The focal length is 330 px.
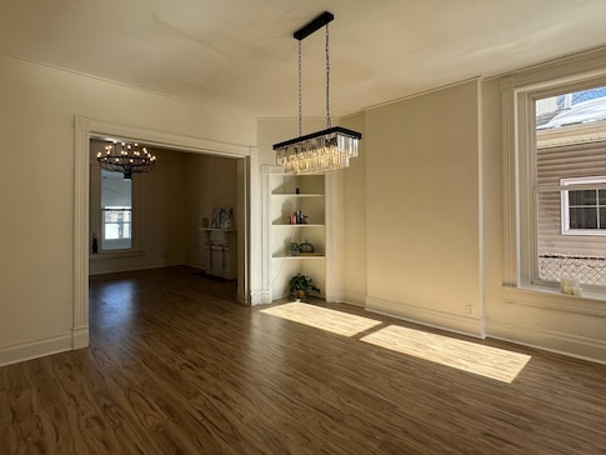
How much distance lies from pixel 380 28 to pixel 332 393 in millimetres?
3016

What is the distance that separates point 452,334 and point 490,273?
2.78ft

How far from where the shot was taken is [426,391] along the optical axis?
268 centimetres

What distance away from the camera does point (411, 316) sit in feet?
14.5

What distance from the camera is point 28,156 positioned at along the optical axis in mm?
3467

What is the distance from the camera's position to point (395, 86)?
397 centimetres

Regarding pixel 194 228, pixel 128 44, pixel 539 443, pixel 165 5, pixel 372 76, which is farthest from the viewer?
pixel 194 228

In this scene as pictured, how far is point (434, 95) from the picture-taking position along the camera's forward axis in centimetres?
402

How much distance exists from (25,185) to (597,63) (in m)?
5.73

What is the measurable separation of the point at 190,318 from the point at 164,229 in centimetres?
545

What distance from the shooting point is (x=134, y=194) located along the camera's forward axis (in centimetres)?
917

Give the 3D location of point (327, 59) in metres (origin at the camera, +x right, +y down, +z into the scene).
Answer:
(0.26, -1.66, 3.17)

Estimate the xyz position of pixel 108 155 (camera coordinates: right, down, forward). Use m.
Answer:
(-3.89, -1.47, 6.88)

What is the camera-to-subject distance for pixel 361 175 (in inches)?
199

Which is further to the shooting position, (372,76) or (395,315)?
(395,315)

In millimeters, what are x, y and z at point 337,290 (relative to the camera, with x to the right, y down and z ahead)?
(592, 1011, 5433)

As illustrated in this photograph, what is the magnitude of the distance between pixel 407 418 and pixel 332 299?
3063 mm

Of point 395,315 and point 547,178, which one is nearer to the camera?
point 547,178

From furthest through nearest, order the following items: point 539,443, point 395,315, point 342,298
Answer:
1. point 342,298
2. point 395,315
3. point 539,443

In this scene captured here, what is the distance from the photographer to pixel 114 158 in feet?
23.1

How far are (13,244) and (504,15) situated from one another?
16.0ft

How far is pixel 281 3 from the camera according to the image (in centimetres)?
236

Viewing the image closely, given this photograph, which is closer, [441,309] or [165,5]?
[165,5]
